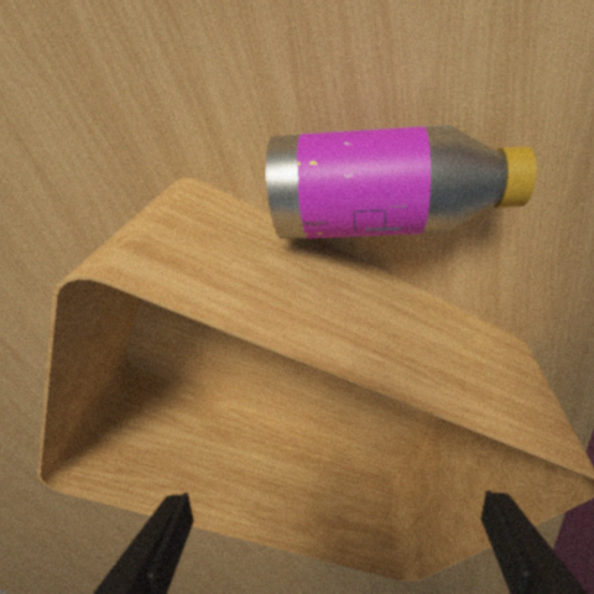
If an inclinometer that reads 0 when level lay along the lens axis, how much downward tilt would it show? 53°.
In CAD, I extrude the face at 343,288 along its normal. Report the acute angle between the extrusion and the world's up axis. 90°.
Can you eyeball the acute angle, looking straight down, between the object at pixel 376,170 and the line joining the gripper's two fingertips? 3°.
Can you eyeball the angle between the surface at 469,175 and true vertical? 53°.
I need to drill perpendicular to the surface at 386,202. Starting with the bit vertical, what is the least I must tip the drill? 2°.
